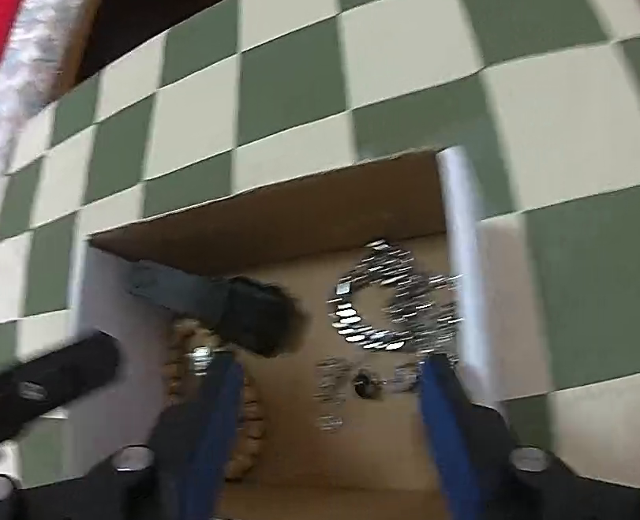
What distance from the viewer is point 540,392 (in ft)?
0.588

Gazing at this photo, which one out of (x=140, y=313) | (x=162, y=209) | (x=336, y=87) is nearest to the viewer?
(x=140, y=313)

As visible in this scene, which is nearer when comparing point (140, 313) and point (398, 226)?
point (398, 226)

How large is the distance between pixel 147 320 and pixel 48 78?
49.2 centimetres

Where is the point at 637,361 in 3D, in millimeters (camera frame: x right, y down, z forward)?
(128, 43, 164)

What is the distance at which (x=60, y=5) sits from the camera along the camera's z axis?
0.588 metres

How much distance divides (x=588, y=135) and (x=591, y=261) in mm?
61

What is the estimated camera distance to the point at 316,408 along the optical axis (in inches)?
8.66

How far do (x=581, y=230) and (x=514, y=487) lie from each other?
0.153m

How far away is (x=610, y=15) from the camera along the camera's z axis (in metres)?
0.203

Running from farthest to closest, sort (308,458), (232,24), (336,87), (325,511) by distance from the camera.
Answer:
(232,24) > (336,87) > (308,458) > (325,511)

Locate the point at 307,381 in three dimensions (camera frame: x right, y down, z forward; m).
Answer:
(-0.006, 0.057, 0.225)

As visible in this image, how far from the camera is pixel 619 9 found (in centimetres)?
20.1

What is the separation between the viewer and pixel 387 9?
0.267 metres

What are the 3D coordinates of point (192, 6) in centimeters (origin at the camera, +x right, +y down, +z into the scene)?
(-34.2, -66.6, 113.1)

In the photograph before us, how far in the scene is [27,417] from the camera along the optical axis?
11.6cm

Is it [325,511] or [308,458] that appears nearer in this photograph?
[325,511]

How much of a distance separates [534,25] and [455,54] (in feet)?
0.157

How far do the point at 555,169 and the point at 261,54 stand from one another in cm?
20.2

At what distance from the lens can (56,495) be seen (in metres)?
0.065

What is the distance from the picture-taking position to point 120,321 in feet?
0.759

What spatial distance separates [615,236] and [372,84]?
0.498 feet

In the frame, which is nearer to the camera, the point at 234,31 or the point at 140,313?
the point at 140,313
